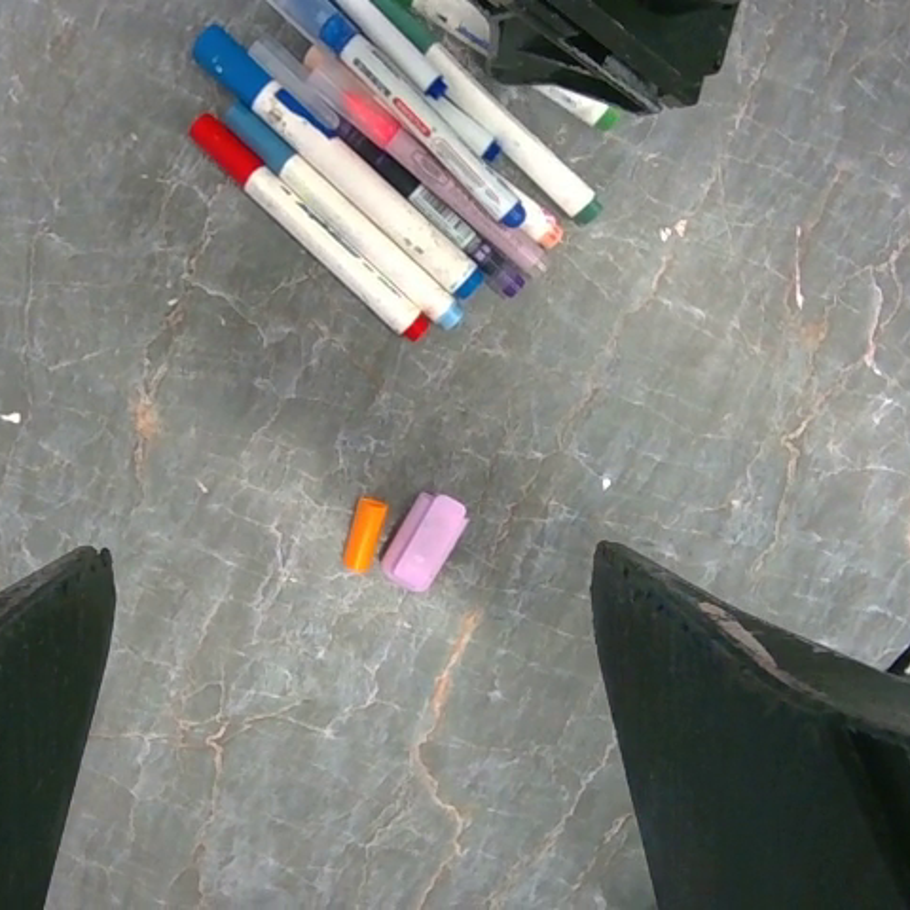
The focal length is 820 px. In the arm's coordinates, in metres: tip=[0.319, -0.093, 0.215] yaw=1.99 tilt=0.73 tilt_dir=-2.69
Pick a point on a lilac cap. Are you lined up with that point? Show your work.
Lilac cap: pixel (433, 526)
Where the gripper would land if it went straight down: (367, 427)
Error right in the picture ≈ 0.027 m
Error up in the picture ≈ -0.040 m
Picture right, in the arm's axes = (cos(yaw), sin(yaw)) = (cos(1.99), sin(1.99)) = (-0.407, 0.913)
Picture up, in the arm's axes = (-sin(yaw), cos(yaw)) = (-0.913, -0.407)
Move = error right · picture right + error up · picture up = 0.027 · (-0.407, 0.913) + (-0.040) · (-0.913, -0.407) = (0.026, 0.041) m
Goal = tip + move = (0.319, -0.093) + (0.026, 0.041) = (0.345, -0.052) m
Length of the move = √(0.026² + 0.041²) = 0.049 m
Lined up (within 0.02 m)? 0.049 ≥ 0.02, so no
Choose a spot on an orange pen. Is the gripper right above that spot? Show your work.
Orange pen: pixel (372, 510)
Where the gripper would land if it went straight down: (367, 427)
Error right in the picture ≈ 0.002 m
Error up in the picture ≈ -0.036 m
Picture right, in the arm's axes = (cos(yaw), sin(yaw)) = (cos(1.99), sin(1.99)) = (-0.407, 0.913)
Picture up, in the arm's axes = (-sin(yaw), cos(yaw)) = (-0.913, -0.407)
Move = error right · picture right + error up · picture up = 0.002 · (-0.407, 0.913) + (-0.036) · (-0.913, -0.407) = (0.032, 0.016) m
Goal = tip + move = (0.319, -0.093) + (0.032, 0.016) = (0.351, -0.077) m
Length of the move = √(0.032² + 0.016²) = 0.036 m
Lined up (within 0.02 m)? 0.036 ≥ 0.02, so no
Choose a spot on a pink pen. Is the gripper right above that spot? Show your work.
Pink pen: pixel (344, 93)
Where the gripper would land if it went straight down: (367, 427)
Error right in the picture ≈ -0.008 m
Error up in the picture ≈ 0.129 m
Picture right, in the arm's axes = (cos(yaw), sin(yaw)) = (cos(1.99), sin(1.99)) = (-0.407, 0.913)
Picture up, in the arm's axes = (-sin(yaw), cos(yaw)) = (-0.913, -0.407)
Move = error right · picture right + error up · picture up = -0.008 · (-0.407, 0.913) + 0.129 · (-0.913, -0.407) = (-0.115, -0.060) m
Goal = tip + move = (0.319, -0.093) + (-0.115, -0.060) = (0.204, -0.153) m
Length of the move = √((-0.115)² + (-0.060)²) = 0.130 m
Lined up (within 0.02 m)? 0.130 ≥ 0.02, so no
